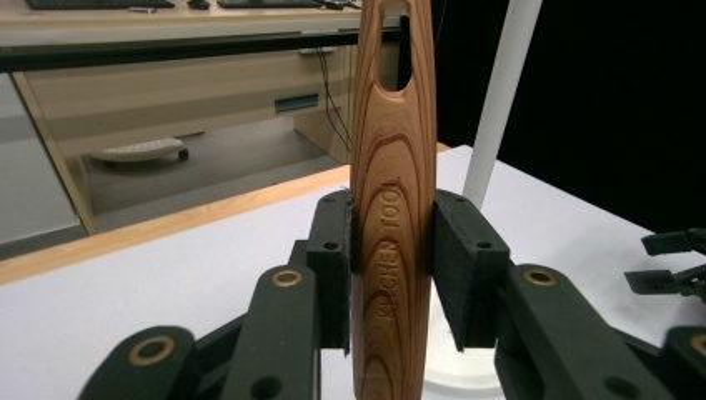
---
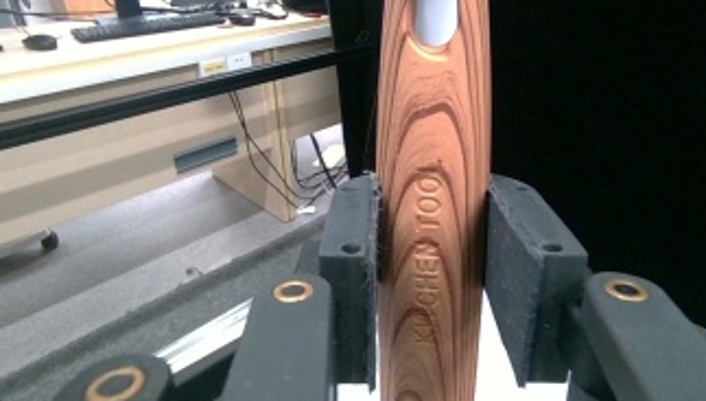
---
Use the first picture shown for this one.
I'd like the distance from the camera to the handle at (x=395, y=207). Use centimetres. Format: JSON {"value_cm": 9}
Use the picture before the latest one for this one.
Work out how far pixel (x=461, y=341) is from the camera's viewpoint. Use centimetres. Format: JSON {"value_cm": 8}
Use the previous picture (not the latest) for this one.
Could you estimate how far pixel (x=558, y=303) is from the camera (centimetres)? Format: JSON {"value_cm": 6}
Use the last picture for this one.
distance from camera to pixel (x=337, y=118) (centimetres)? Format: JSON {"value_cm": 183}
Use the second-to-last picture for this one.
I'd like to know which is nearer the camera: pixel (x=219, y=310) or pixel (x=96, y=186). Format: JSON {"value": "pixel (x=219, y=310)"}
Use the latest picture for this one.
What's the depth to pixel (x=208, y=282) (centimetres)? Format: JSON {"value_cm": 158}
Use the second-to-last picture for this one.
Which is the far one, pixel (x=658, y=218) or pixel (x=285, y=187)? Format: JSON {"value": "pixel (x=658, y=218)"}
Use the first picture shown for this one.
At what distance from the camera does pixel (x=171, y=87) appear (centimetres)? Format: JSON {"value_cm": 129}
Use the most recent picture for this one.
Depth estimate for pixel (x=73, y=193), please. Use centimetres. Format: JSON {"value_cm": 132}
